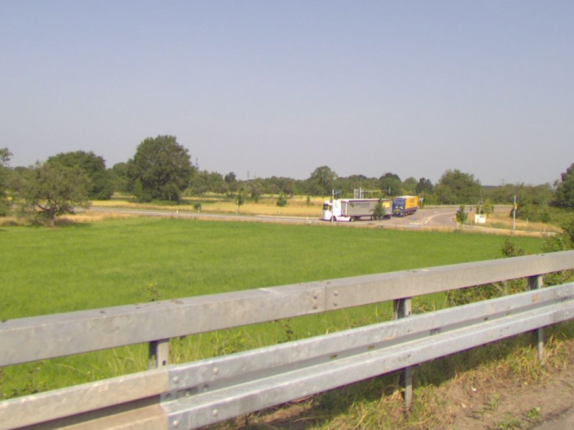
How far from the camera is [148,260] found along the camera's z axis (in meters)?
54.2

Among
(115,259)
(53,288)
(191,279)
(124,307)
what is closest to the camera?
(124,307)

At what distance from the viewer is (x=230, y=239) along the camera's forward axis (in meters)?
77.2

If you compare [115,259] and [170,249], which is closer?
[115,259]

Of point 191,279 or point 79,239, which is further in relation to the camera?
point 79,239

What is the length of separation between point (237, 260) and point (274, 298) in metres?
19.3

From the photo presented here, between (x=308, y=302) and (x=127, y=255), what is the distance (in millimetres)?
25805

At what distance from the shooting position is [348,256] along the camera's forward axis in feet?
207

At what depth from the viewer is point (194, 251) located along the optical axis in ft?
208

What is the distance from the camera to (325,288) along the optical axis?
1666 inches

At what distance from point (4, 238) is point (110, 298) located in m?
37.7

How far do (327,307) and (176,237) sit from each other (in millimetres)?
43019

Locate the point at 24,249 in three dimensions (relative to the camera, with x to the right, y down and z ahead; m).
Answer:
(-25.03, 3.10, 60.04)

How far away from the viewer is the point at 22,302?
34049 mm

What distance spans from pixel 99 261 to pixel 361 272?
858 inches

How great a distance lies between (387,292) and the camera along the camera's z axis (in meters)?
41.8

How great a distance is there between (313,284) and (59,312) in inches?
676

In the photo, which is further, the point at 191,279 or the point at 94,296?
the point at 191,279

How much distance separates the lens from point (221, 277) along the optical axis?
148ft

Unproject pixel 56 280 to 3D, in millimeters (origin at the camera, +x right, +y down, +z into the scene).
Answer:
(-15453, 4221, 42411)

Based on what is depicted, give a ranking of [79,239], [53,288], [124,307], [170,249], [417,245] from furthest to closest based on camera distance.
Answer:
[417,245] → [79,239] → [170,249] → [53,288] → [124,307]

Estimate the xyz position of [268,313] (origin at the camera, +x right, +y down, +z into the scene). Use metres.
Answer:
(-1.00, 5.05, 34.08)

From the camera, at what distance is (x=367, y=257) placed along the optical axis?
6266cm
